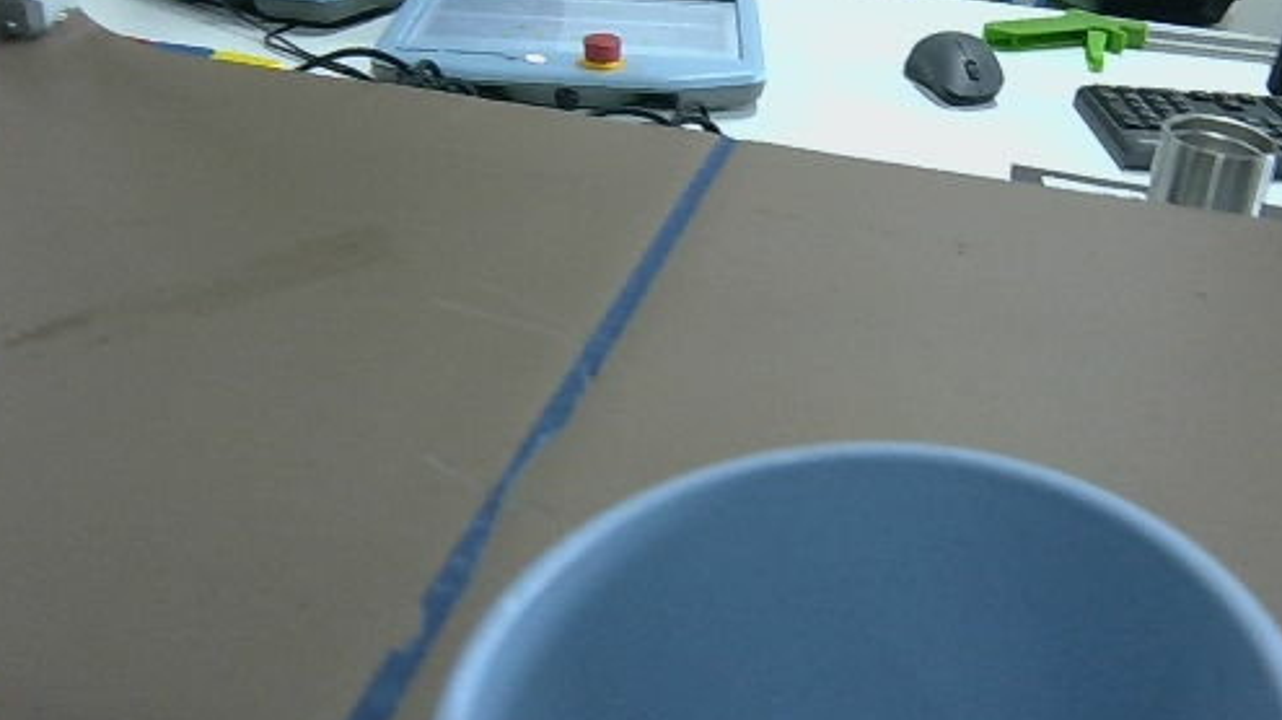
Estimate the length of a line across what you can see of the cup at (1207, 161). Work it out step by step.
Physical span ≈ 5.7 cm
Opposite edges: (1155, 155), (1273, 169)
Span in pixels = √((1273 - 1155)² + (169 - 155)²) = 119 px
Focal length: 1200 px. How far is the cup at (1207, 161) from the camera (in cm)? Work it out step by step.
Distance = focal length × physical span / span in pixels = 1200 × 5.7 / 119 = 57.5 cm
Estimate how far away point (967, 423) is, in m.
0.410
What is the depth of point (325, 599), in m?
0.317
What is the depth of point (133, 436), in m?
0.369
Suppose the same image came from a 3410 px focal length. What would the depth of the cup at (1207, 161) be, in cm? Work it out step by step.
Distance = focal length × physical span / span in pixels = 3410 × 5.7 / 119 = 163.3 cm
